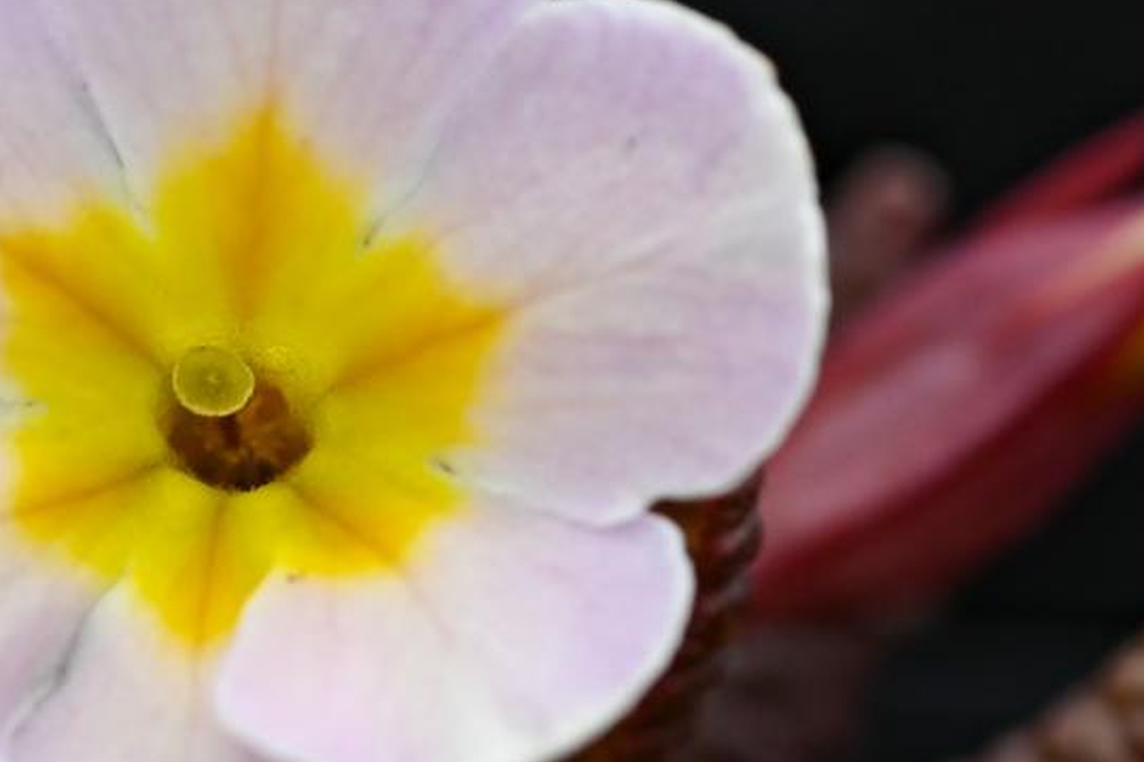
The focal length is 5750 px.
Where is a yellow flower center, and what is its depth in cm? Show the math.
Position in the image: (236, 381)
Edges: (18, 446), (497, 310)
Apparent size = sqrt((497 - 18)^2 + (446 - 310)^2) = 498 px
Actual size: about 1.2 cm
Distance = focal length * actual size / apparent size = 5750 * 1.2 / 498 = 13.9 cm
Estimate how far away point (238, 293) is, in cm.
13.5
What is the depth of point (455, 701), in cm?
12.8
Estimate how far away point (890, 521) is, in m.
0.159
